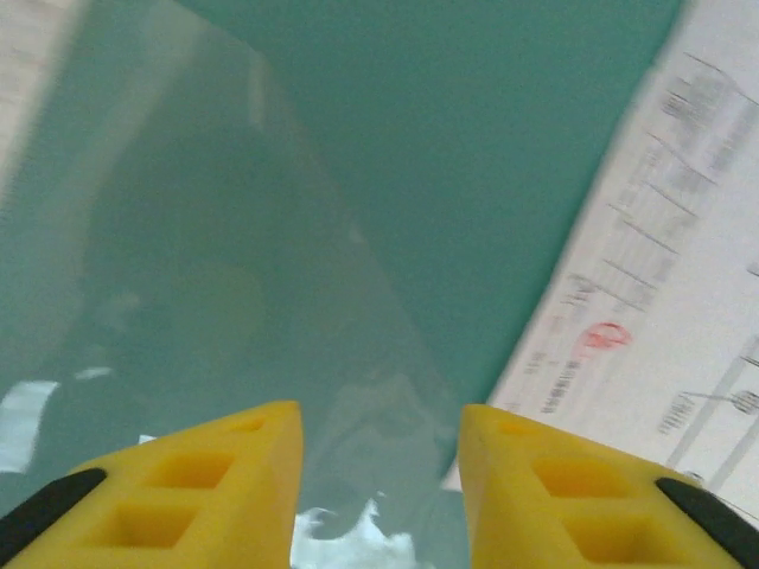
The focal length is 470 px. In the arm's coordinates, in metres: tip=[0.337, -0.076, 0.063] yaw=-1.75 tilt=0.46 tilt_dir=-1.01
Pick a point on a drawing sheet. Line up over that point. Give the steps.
Drawing sheet: pixel (636, 356)
Spot straight below the gripper: (325, 344)
Error right in the image ≈ 0.124 m
Error up in the image ≈ -0.018 m
Image right, in the arm's axes = (cos(yaw), sin(yaw)) = (cos(-1.75), sin(-1.75)) = (-0.178, -0.984)
Image up, in the arm's axes = (-sin(yaw), cos(yaw)) = (0.984, -0.178)
Move = error right × image right + error up × image up = 0.124 × (-0.178, -0.984) + (-0.018) × (0.984, -0.178) = (-0.040, -0.119) m
Goal = tip + move = (0.337, -0.076) + (-0.040, -0.119) = (0.297, -0.195) m
Distance to move = √((-0.040)² + (-0.119)²) = 0.126 m
Lined up to begin with (within 0.02 m)? 0.126 ≥ 0.02, so no
